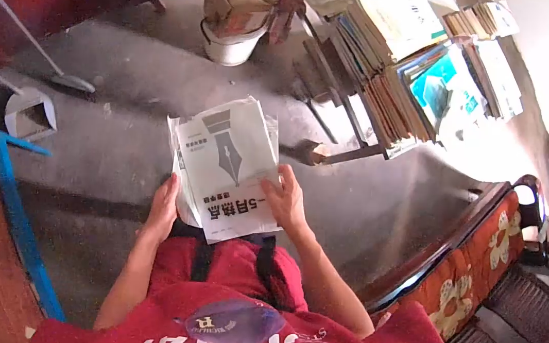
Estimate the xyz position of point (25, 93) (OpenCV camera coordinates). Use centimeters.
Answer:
(-108.2, -34.5, 104.4)

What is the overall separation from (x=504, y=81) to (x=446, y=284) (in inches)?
32.96

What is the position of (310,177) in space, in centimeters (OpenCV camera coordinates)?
(17.3, 3.1, 152.1)

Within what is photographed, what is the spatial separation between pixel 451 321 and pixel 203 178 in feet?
4.248

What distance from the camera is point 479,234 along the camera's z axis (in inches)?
51.32

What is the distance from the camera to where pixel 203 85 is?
1466 millimetres

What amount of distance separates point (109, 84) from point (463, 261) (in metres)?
1.802

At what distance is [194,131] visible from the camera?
620mm

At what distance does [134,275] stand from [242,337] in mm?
254

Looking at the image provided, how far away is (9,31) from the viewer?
0.837 meters

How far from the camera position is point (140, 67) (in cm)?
132.4

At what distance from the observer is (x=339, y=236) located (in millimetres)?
1487

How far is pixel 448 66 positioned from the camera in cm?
76.7

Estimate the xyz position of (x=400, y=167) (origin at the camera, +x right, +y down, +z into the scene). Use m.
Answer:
(0.674, -0.018, 1.593)

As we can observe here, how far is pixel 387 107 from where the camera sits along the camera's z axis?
0.890m

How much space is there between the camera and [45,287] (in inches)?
31.90

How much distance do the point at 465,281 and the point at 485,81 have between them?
874mm
